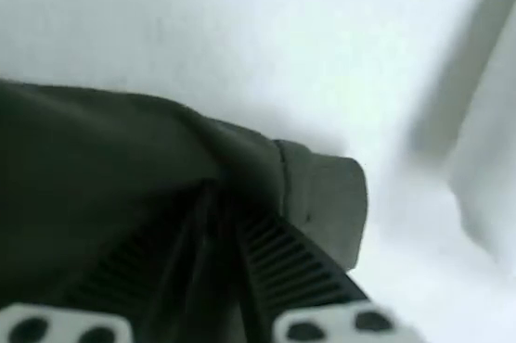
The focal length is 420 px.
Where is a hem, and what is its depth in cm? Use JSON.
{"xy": [319, 192], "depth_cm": 11.6}
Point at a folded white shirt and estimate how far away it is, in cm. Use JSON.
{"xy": [500, 164], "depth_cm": 9.7}
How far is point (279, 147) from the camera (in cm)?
11.4
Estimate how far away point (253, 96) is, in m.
0.115
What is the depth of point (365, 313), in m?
0.077
